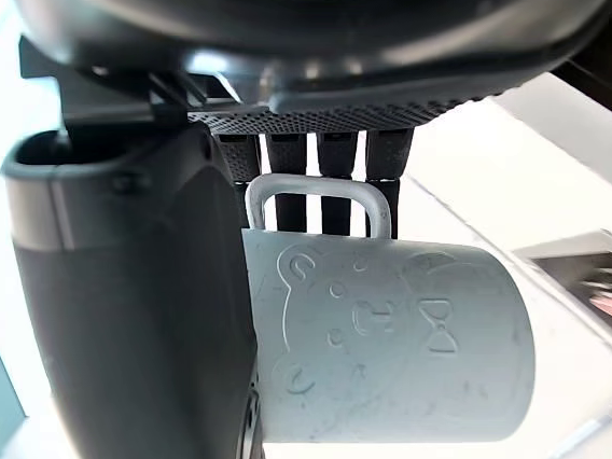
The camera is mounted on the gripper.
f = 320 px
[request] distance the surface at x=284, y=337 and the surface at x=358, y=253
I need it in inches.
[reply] About 1.4 inches apart.
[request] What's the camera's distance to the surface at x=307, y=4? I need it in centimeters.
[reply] The camera is 4.1 centimeters from the surface at x=307, y=4.
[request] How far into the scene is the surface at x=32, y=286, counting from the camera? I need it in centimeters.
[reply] 4.1 centimeters from the camera.
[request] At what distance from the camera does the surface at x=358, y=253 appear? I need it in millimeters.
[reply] 108 millimeters from the camera.
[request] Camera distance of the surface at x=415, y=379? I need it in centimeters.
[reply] That's 9.4 centimeters.
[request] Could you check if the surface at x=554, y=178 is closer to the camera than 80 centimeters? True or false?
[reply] True
